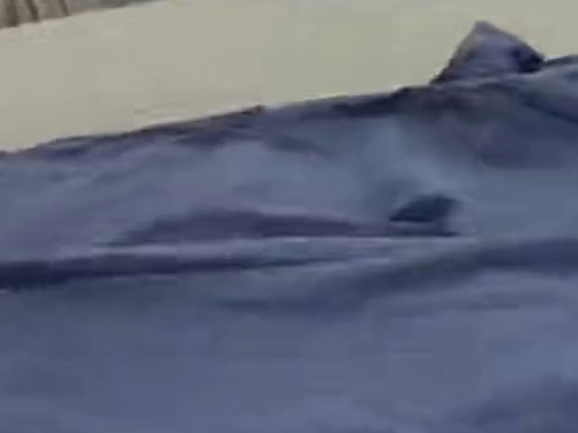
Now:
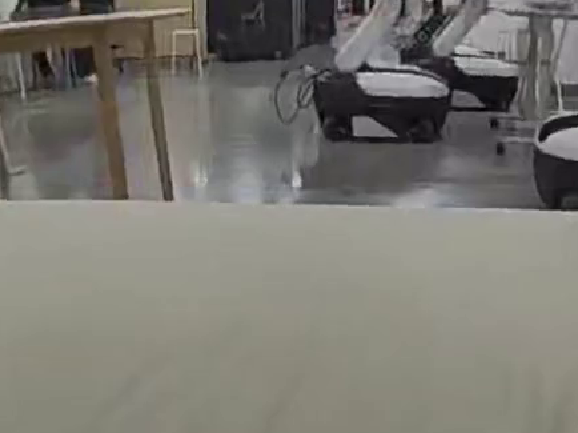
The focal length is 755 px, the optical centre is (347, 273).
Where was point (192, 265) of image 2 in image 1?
[247, 36]
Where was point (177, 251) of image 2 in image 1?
[232, 27]
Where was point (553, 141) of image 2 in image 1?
out of view
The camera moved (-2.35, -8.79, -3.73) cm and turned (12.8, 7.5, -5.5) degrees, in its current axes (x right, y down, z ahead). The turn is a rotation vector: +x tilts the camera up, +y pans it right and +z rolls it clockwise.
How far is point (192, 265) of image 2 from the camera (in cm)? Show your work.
Same point in image 1: (247, 36)
Lens distortion: too large to triangulate
Depth ≈ 89.0 cm
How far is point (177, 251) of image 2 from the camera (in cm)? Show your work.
Same point in image 1: (232, 27)
Lens distortion: too large to triangulate
Depth ≈ 94.8 cm
